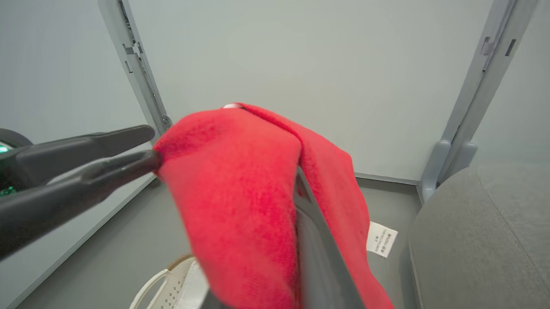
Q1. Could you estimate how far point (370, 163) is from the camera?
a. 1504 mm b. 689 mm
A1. b

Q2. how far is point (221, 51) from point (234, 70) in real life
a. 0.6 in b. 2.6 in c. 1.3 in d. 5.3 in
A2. b

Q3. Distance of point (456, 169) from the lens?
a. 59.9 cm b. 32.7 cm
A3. a

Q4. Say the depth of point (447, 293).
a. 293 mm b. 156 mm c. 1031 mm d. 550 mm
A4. a

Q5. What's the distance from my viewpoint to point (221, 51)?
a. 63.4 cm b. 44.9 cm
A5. a

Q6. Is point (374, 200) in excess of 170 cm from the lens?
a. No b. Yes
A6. a

